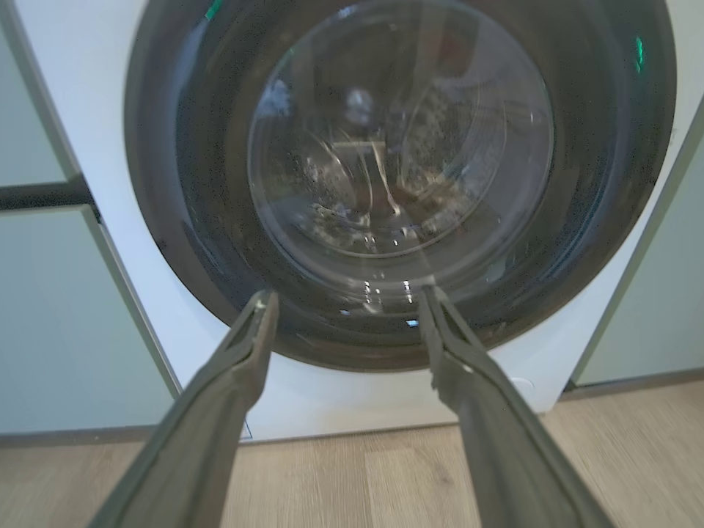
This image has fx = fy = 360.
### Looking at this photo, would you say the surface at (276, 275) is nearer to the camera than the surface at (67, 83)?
No

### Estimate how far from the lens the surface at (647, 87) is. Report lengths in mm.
Approximately 290 millimeters

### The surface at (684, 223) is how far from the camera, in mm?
Approximately 433 millimeters

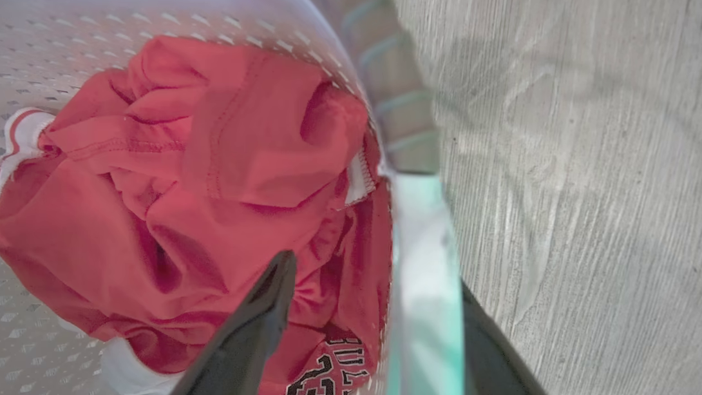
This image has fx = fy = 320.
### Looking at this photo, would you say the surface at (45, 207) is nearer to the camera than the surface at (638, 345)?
Yes

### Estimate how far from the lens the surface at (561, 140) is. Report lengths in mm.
Approximately 202 millimeters

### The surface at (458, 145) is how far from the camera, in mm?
Approximately 216 millimeters

